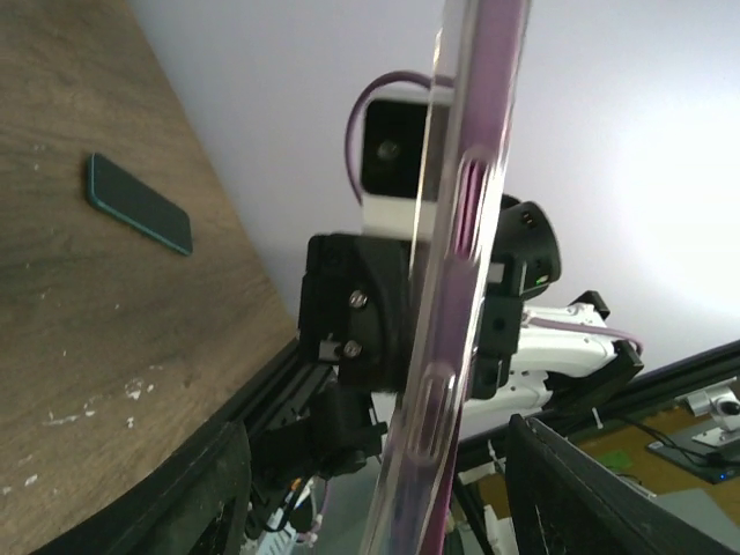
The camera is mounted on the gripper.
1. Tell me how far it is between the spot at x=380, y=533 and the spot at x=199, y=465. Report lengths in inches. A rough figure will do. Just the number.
2
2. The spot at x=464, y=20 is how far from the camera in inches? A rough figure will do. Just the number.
3
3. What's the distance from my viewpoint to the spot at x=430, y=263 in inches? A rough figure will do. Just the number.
3
